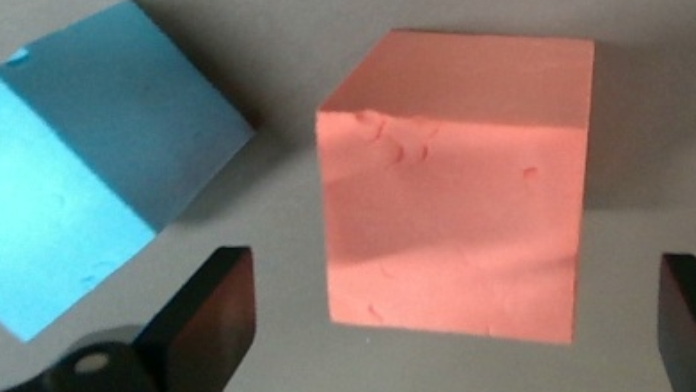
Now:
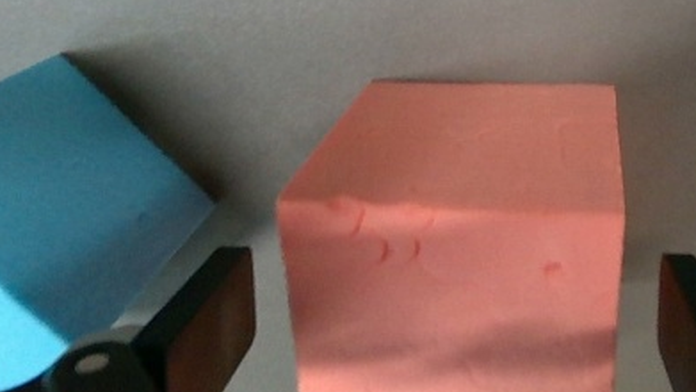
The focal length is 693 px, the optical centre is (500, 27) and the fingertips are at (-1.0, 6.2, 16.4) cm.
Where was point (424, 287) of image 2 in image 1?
[429, 183]
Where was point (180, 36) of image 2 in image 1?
out of view
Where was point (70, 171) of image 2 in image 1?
[141, 95]
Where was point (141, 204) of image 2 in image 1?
[196, 125]
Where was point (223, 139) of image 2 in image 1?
[264, 76]
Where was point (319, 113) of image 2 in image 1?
[346, 56]
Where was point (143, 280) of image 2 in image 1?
[198, 186]
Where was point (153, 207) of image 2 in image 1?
[206, 129]
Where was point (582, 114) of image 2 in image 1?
[565, 60]
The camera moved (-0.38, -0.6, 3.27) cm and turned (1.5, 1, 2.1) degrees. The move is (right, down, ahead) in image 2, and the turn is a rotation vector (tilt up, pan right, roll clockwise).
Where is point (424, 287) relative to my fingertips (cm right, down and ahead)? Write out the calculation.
Match in image 1: (429, 183)
Lens distortion: small
With the camera's turn undone = (429, 183) rotated by (-1.5, -1, -2.1) degrees = (422, 205)
Parallax in y = 205 − 287 = -82 px
Pixels from centre = 205 − 27 = 178 px
Depth = (focal length × move down − pixels from centre × move ahead) ÷ parallax = (693 × (-0.6) − 178 × 3.27) ÷ (-82) = (-415.8 − 582.06) ÷ (-82) = -997.86 ÷ (-82) = 12.2 cm
Right of the camera = (x − centre x) × depth ÷ focal length = (424 − 500) × 12.2 ÷ 693 = -1.3 cm
Down from the camera = (y − centre y) × depth ÷ focal length = (287 − 27) × 12.2 ÷ 693 = 4.6 cm
Offset = (right, down, depth) − fingertips = (-1.3, 4.6, 12.2) − (-1.0, 6.2, 16.4) = (-0.3, -1.6, -4.2) cm
Between the fingers? no
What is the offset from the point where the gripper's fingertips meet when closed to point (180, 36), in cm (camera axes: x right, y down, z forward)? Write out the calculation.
Match in image 1: out of view, so can't triangulate
Estimated depth ≈ 17.9 cm
Right of the camera = (x − centre x) × depth ÷ focal length = (180 − 500) × 17.9 ÷ 693 = -8.3 cm
Down from the camera = (y − centre y) × depth ÷ focal length = (36 − 27) × 17.9 ÷ 693 = 0.2 cm
Offset = (right, down, depth) − fingertips = (-8.3, 0.2, 17.9) − (-1.0, 6.2, 16.4) = (-7.3, -6.0, 1.5) cm
Between the fingers? no
